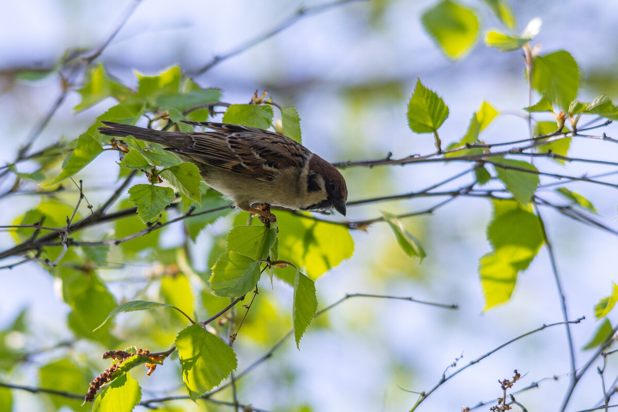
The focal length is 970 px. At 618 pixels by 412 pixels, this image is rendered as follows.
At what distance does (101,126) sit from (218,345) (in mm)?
1350

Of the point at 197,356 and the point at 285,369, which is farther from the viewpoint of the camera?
the point at 285,369

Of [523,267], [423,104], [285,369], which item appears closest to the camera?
[423,104]

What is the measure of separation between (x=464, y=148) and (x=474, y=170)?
4.20 feet

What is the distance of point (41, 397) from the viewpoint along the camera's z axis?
212 inches

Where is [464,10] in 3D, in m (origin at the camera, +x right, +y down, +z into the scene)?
(0.93, -1.17, 5.78)

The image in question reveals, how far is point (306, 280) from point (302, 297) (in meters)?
0.07

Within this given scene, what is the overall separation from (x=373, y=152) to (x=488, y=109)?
32.8 ft

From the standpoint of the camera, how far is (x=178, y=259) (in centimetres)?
599

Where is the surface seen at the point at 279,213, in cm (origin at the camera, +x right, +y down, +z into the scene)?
(-15, 4, 498)

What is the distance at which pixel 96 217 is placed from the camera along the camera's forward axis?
4282 mm

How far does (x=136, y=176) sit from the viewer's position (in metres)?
4.41

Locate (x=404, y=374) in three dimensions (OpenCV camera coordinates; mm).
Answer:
(1268, 2246, 12890)

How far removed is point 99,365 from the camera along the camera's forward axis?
7.00 metres

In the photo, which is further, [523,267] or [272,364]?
[272,364]

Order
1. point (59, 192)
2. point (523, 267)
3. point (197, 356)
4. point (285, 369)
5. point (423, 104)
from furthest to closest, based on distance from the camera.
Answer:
point (285, 369) → point (59, 192) → point (523, 267) → point (423, 104) → point (197, 356)

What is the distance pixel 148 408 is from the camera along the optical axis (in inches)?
167

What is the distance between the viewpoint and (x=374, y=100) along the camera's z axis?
53.9 ft

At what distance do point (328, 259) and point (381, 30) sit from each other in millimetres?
12314

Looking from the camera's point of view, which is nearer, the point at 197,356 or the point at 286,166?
the point at 197,356

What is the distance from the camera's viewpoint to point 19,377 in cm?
662

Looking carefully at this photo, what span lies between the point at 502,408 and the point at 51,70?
3.26m

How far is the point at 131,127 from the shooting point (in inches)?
170
